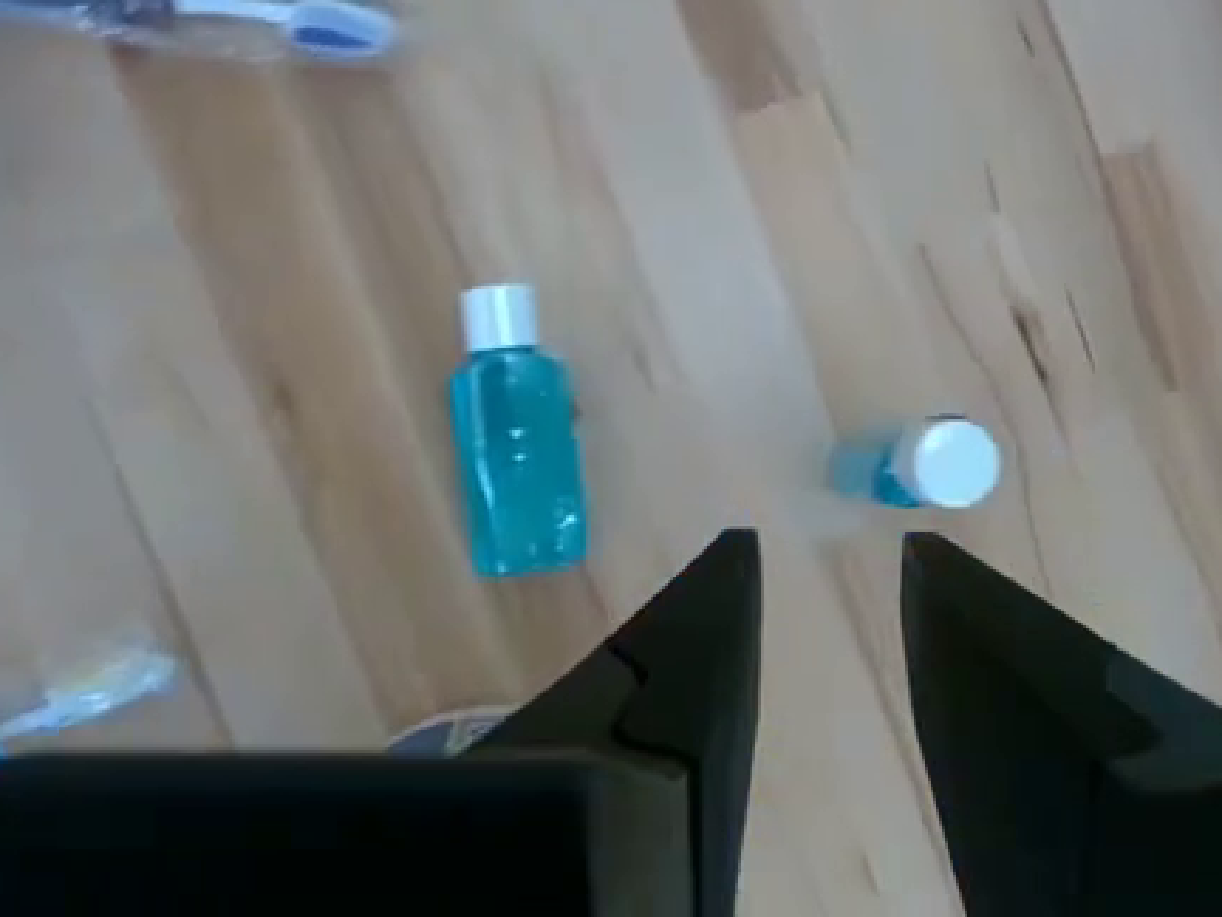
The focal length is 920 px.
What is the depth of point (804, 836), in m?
0.322
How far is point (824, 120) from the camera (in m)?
0.323
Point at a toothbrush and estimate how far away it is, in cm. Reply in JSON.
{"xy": [137, 12], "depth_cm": 28.1}
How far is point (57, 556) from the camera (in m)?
0.281
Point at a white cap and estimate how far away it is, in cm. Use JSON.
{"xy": [502, 304], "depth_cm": 28.4}
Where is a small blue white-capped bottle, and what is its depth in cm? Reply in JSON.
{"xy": [923, 465], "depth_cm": 23.5}
